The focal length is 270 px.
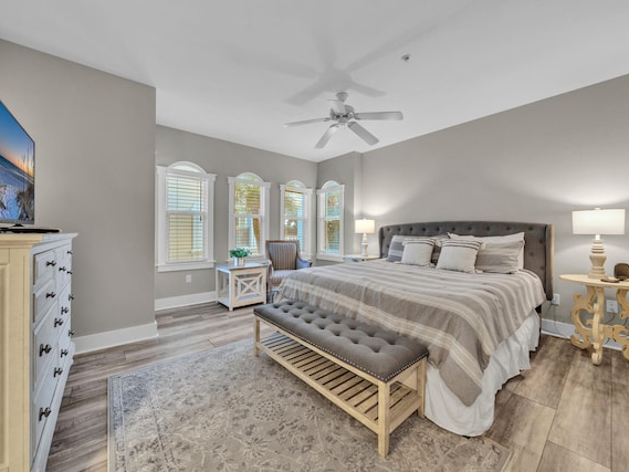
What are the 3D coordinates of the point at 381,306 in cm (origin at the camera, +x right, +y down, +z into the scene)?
(52, 54, 204)

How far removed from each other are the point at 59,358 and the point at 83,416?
1.34 feet

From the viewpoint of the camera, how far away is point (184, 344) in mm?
2864

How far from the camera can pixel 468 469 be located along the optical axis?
1341 millimetres

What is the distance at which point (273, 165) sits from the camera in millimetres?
5279

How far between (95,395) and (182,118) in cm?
335

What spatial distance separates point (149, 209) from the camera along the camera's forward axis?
3041 mm

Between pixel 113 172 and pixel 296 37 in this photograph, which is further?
pixel 113 172

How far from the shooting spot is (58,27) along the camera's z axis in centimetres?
219

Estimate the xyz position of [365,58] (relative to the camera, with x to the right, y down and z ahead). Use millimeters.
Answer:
(462, -1593, 2400)

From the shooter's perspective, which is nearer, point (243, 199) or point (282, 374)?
point (282, 374)

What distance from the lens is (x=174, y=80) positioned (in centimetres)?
288

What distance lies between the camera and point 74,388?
2.10 m

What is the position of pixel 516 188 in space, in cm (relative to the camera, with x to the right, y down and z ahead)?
(259, -61, 335)

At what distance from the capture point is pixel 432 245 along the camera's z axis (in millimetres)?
3501

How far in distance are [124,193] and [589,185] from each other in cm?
496

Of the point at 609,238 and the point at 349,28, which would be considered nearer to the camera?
the point at 349,28

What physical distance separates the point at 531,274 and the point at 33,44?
522 cm

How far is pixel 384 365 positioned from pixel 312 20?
2.41 m

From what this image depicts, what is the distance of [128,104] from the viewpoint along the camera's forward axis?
2899 millimetres

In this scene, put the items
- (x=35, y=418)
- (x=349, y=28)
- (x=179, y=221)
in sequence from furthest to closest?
1. (x=179, y=221)
2. (x=349, y=28)
3. (x=35, y=418)

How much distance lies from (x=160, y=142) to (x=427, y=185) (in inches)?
163

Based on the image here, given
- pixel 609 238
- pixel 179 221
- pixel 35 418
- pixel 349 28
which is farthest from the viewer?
pixel 179 221
